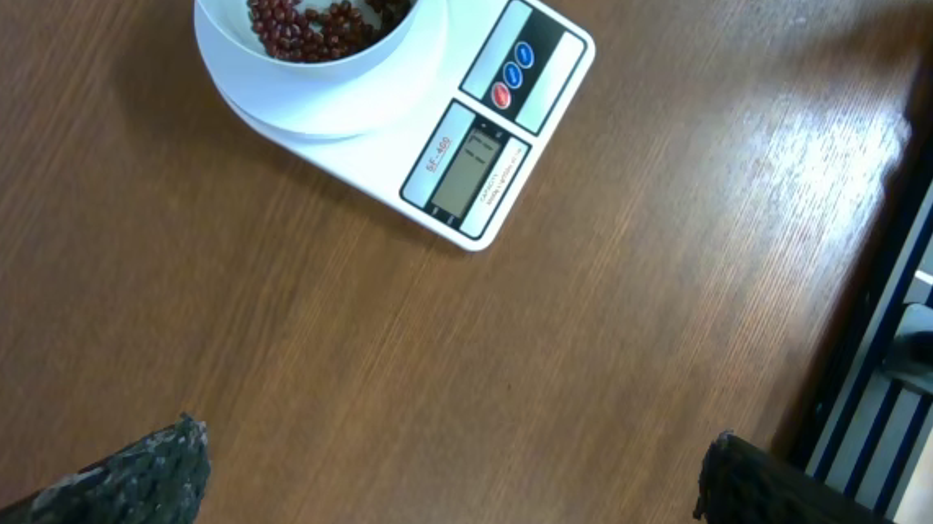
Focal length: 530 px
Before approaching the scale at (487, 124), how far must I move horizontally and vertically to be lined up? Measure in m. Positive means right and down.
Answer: +0.015, -0.011
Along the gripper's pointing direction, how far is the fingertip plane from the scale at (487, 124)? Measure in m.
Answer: 0.253
